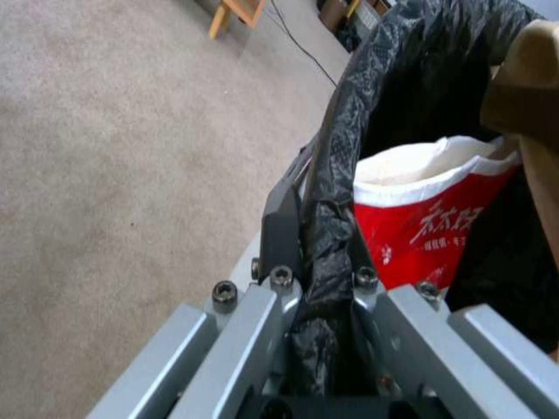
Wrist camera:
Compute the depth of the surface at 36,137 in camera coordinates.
About 23.1 in.
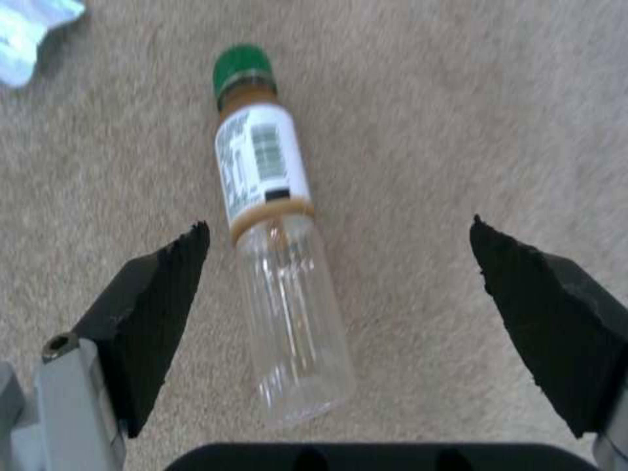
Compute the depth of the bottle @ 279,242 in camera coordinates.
About 6.5 in.
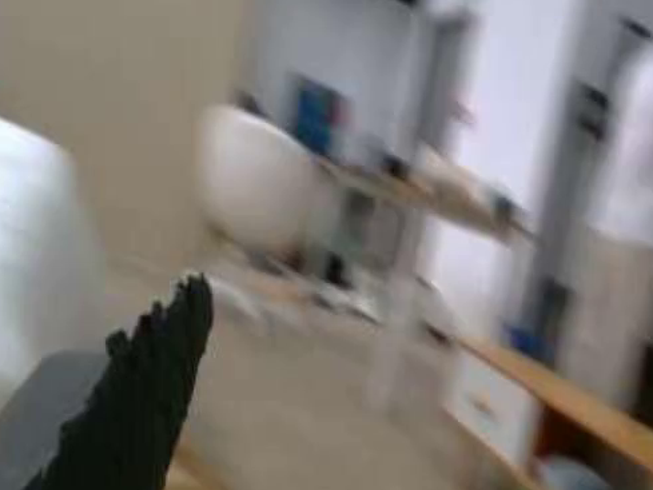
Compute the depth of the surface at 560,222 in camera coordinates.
About 157.9 in.
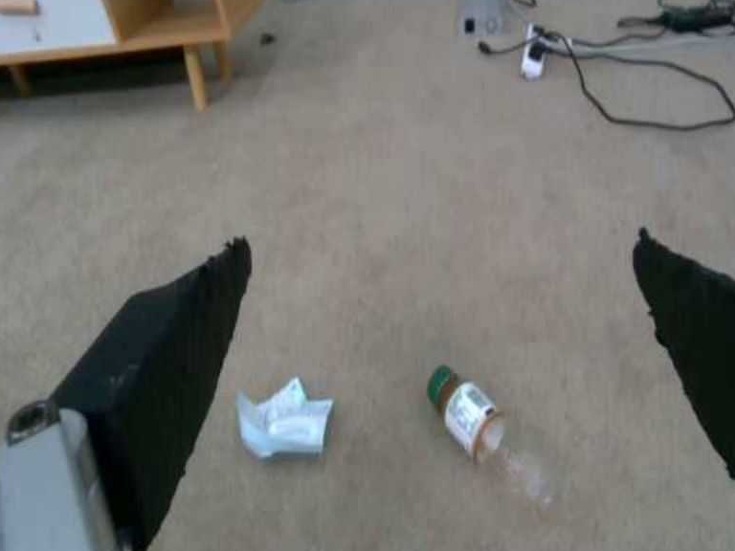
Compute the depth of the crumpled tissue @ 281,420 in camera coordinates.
About 23.1 in.
